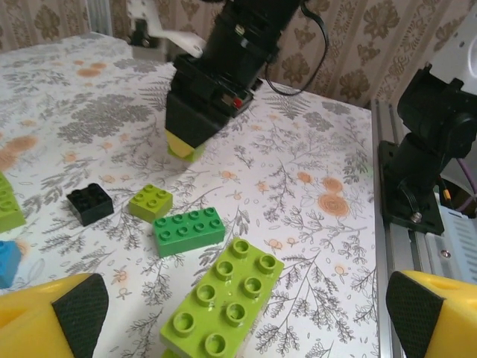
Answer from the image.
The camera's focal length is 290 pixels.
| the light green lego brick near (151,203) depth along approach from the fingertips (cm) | 18 |
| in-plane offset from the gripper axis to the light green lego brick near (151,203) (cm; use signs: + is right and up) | -9, -8 |
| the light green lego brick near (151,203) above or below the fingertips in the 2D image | above |
